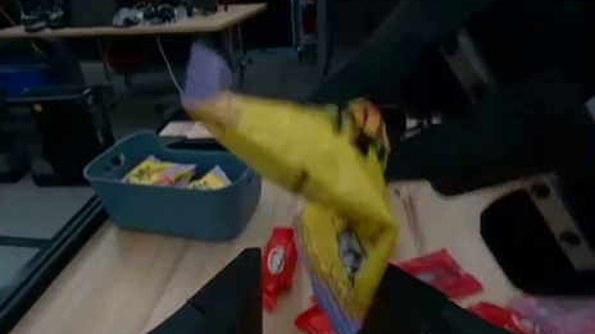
What's the overall length of the teal bin?
A) 214 mm B) 99 mm
Answer: A
What is the distance between the camera and the teal bin?
A) 457 mm B) 875 mm
Answer: A
